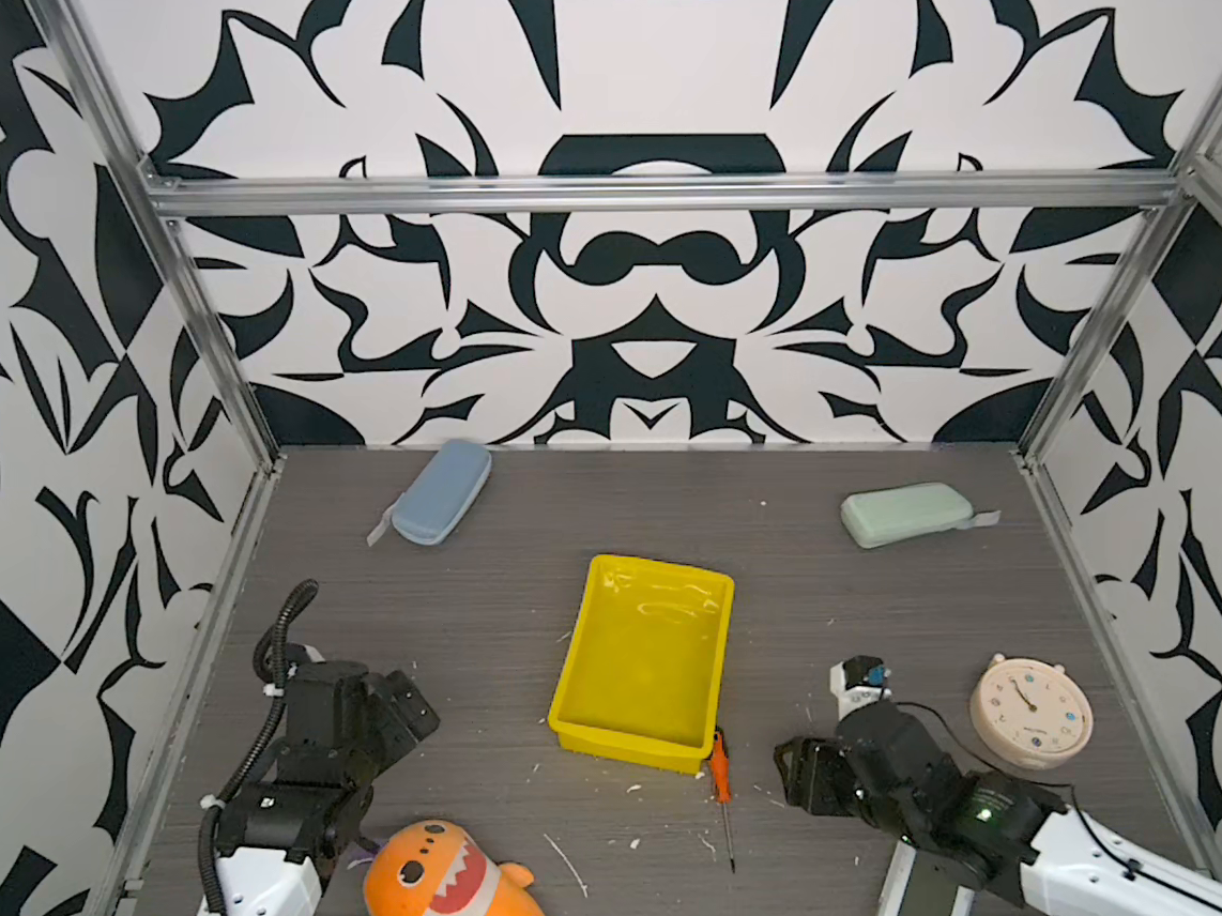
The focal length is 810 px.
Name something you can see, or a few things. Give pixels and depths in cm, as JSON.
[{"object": "orange shark plush toy", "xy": [430, 890], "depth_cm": 74.6}, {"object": "blue zipper case", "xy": [432, 504], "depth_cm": 113.9}, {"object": "pink alarm clock", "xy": [1033, 713], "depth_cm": 93.0}, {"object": "yellow plastic bin", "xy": [641, 684], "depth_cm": 97.9}]
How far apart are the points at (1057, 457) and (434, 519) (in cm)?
94.3
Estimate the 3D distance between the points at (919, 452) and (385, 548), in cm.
82.6
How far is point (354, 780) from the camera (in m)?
0.643
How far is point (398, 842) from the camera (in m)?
0.780
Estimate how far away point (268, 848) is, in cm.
54.6
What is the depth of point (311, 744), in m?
0.618
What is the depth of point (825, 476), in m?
1.238
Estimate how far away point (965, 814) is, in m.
0.596
